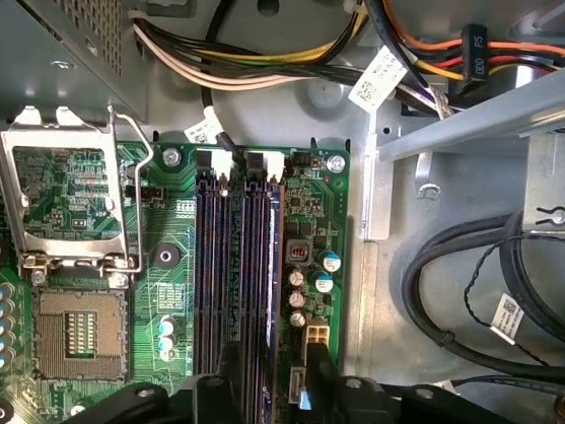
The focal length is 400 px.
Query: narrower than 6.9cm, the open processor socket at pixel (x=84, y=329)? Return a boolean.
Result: true
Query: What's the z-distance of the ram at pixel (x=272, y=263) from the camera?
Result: 17.3cm
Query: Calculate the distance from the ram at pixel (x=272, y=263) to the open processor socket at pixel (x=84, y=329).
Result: 8.9cm
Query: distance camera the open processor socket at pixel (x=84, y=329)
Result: 17.9cm
